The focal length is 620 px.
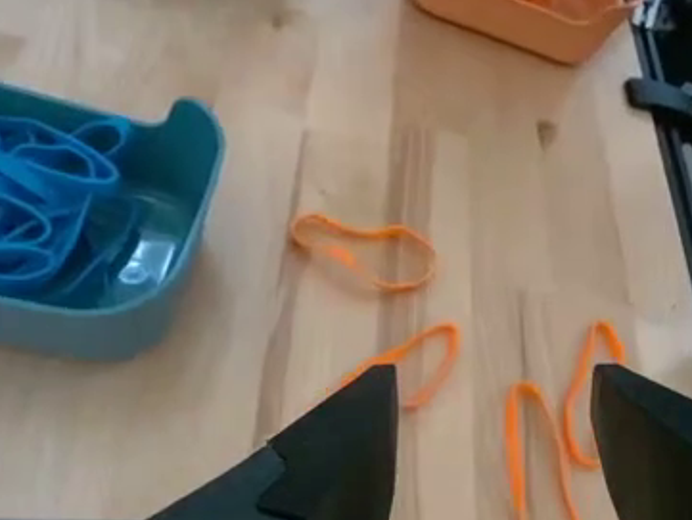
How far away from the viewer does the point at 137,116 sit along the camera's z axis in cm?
32.9

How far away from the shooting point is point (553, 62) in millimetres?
425

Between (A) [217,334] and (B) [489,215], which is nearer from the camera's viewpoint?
(A) [217,334]

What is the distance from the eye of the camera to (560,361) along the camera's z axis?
29.4 cm

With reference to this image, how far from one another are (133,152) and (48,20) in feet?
0.403

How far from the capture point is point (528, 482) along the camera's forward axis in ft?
0.846

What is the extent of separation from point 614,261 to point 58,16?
1.070 feet

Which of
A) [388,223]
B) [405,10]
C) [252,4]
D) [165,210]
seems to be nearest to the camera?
[165,210]

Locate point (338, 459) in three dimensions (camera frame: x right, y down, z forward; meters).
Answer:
(-0.001, 0.023, 0.070)

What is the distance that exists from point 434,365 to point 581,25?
0.831 feet

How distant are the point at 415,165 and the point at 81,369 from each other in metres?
0.192

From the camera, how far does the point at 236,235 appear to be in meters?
0.301

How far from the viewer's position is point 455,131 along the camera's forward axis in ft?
1.204

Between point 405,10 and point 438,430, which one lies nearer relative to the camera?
point 438,430

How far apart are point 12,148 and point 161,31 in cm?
12.4

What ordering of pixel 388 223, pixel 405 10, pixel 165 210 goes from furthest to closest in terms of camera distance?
pixel 405 10, pixel 388 223, pixel 165 210

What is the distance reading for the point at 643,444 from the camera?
7.9 cm

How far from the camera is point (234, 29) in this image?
37.7 centimetres

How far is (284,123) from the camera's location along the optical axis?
344mm

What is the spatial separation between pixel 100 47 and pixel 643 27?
39.2 centimetres

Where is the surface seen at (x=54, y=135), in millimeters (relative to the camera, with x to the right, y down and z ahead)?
(-117, -50, 275)

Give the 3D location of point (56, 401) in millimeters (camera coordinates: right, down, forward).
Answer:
(-107, 53, 247)

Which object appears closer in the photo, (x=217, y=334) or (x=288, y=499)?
(x=288, y=499)
